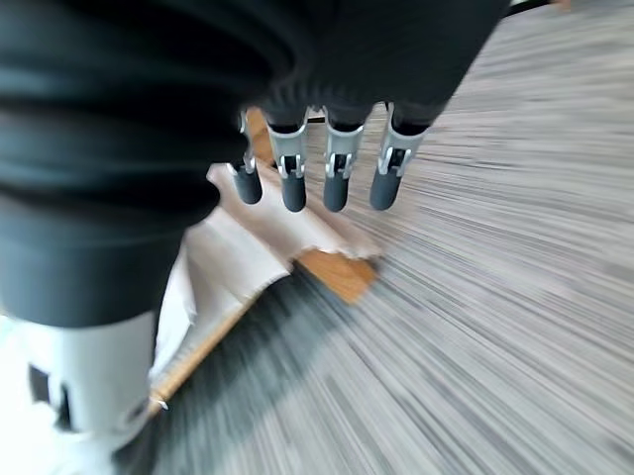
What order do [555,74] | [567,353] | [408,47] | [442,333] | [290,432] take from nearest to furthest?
[408,47]
[567,353]
[442,333]
[290,432]
[555,74]

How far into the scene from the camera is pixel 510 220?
686 millimetres

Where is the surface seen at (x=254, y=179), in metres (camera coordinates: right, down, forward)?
(-0.024, -0.037, 0.157)

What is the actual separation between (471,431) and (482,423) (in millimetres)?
24

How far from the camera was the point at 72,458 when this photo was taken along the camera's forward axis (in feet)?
0.393

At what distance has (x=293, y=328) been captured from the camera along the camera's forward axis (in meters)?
0.941

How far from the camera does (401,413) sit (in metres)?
0.601

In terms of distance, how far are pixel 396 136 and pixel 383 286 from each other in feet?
2.376

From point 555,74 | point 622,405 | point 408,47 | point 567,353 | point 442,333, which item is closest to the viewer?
point 408,47

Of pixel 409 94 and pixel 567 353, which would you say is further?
pixel 567 353

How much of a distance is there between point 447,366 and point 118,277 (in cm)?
64.9

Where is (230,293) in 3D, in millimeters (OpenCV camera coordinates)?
(-162, 93, 707)

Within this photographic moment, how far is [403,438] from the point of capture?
0.571 m

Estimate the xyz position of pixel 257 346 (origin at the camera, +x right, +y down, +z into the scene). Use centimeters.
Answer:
(-14.5, 30.4, 100.8)

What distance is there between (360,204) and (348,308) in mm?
410

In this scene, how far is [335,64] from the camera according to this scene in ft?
0.227

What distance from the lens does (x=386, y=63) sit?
7.1 centimetres

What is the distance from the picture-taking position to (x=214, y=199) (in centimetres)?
7.2

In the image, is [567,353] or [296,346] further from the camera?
[296,346]

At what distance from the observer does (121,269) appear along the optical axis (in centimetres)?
6.5

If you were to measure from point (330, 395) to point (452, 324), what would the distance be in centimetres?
31.6

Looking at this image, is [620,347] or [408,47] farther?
[620,347]

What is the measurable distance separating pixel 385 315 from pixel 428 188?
40.9cm
